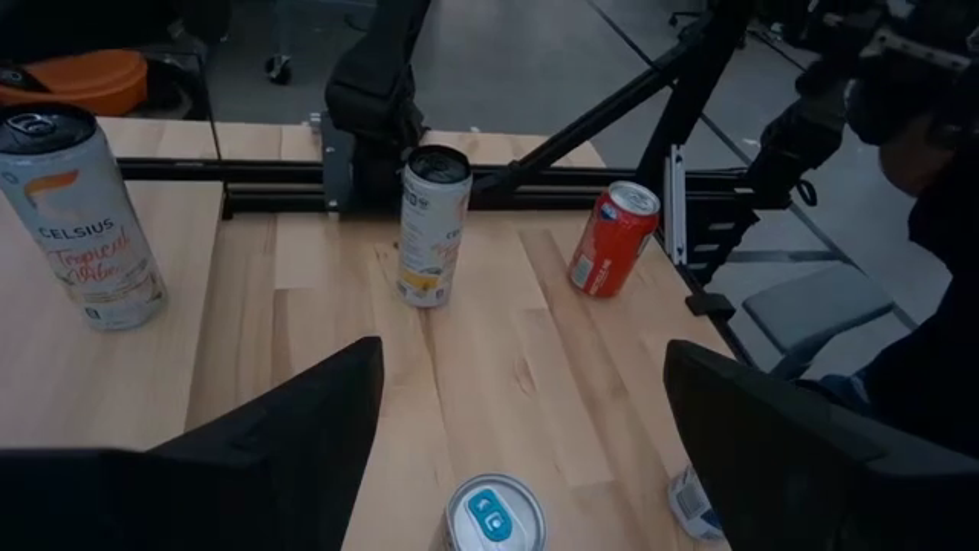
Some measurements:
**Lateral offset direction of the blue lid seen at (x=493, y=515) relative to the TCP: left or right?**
Left.

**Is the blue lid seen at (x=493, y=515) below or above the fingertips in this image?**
Below.

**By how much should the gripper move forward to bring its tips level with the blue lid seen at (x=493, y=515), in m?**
Around 0.096 m.

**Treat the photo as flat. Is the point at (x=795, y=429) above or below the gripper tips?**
Below.

